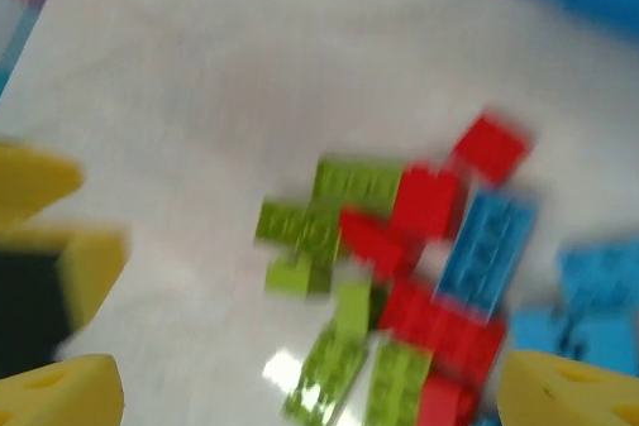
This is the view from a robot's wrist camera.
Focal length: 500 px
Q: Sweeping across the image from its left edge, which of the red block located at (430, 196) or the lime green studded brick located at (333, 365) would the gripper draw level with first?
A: the lime green studded brick
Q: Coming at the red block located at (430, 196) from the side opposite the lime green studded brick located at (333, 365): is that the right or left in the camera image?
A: right
